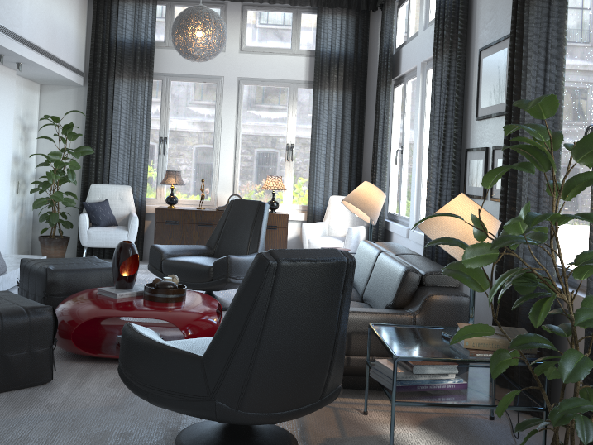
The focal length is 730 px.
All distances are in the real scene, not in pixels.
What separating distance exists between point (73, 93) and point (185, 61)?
4.25 ft

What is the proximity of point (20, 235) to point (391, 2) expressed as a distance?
14.9 ft

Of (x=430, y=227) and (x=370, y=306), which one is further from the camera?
(x=370, y=306)

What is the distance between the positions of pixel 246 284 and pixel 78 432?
3.50ft

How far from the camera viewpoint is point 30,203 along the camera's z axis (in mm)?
7920

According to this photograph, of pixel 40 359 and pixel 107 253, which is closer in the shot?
pixel 40 359

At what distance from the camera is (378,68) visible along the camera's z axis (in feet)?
25.8

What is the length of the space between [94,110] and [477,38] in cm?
455

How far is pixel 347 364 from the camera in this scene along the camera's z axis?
3.50 metres

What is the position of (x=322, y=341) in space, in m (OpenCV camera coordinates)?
(0.09, 0.41, 2.60)

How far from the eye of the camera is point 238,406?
256 centimetres

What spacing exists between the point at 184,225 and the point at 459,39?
3760mm

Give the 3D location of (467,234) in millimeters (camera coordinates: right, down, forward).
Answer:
(702, 47, 3049)

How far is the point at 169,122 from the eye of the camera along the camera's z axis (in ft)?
26.5

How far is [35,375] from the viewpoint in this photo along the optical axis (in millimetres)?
3486

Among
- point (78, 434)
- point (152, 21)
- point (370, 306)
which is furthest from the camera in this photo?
point (152, 21)

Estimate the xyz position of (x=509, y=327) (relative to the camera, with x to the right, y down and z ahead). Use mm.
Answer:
(873, 428, 3079)

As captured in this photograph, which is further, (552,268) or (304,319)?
(552,268)

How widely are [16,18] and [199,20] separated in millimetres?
1549

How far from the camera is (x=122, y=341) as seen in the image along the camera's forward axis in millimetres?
2898

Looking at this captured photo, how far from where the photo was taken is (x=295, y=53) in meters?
8.09

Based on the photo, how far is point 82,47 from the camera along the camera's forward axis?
7.74 meters

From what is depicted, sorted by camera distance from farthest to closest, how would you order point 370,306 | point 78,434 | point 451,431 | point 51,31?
point 51,31, point 370,306, point 451,431, point 78,434
